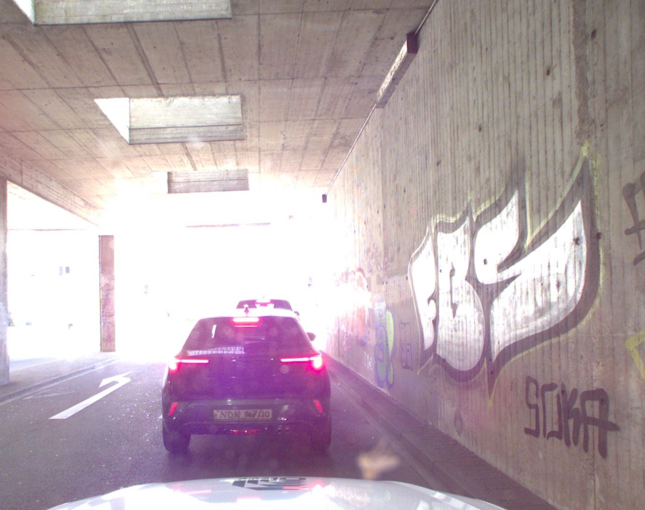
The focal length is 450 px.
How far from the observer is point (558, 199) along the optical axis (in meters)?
3.37

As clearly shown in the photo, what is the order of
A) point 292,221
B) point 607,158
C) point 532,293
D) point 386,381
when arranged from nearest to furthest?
1. point 607,158
2. point 532,293
3. point 386,381
4. point 292,221

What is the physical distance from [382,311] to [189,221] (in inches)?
421

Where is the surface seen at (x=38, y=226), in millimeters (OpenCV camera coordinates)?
(-10765, -1077, 15898)

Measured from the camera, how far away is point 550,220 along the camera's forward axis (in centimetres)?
346

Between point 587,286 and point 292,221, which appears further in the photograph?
point 292,221

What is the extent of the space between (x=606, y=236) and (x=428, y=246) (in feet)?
9.32

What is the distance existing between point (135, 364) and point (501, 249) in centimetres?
1059

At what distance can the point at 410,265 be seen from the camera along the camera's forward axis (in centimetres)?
639

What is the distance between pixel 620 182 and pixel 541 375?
1.40m

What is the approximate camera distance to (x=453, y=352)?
16.3 ft

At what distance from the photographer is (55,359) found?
12855mm

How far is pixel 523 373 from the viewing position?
3.70 meters

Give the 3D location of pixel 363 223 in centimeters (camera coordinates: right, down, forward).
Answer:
(73, -56, 925)

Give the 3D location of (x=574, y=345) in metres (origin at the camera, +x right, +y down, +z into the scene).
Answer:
(1.62, 0.61, 3.16)

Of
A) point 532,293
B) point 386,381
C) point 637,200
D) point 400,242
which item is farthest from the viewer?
point 386,381

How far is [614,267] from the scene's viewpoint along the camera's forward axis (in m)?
2.88

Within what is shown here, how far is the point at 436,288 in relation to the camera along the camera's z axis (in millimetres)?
5427

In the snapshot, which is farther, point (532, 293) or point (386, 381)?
point (386, 381)

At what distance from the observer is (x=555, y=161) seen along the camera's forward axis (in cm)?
344

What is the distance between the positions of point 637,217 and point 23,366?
526 inches

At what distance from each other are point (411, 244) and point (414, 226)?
0.82 ft

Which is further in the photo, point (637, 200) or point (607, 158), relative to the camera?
point (607, 158)
